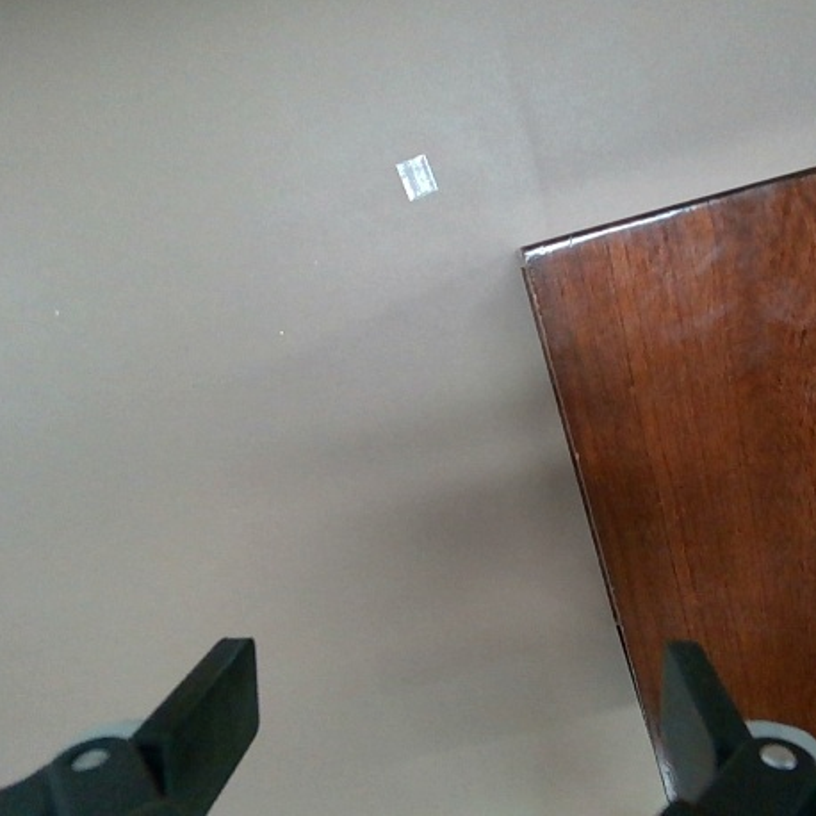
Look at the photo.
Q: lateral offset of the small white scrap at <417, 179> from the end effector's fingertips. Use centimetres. Just about 5.7cm left.
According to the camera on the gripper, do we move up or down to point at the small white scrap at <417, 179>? Up, as the camera sees it.
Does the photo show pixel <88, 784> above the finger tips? No.
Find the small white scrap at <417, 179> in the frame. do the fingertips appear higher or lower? The fingertips are lower in the frame.
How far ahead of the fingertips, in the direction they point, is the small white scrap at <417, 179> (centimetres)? Close to 38.2cm.
